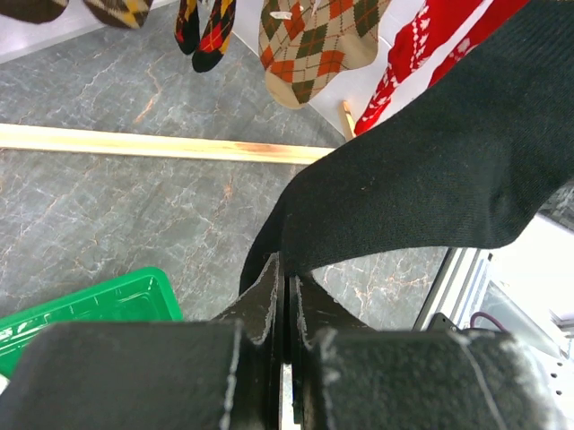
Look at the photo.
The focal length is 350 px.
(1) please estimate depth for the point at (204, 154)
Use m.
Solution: Roughly 0.524 m.
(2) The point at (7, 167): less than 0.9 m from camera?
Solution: Yes.
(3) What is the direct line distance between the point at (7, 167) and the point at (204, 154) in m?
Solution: About 0.241 m.
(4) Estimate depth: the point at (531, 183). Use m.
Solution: Somewhere near 0.134 m.
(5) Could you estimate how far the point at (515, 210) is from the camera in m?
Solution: Maybe 0.133 m.
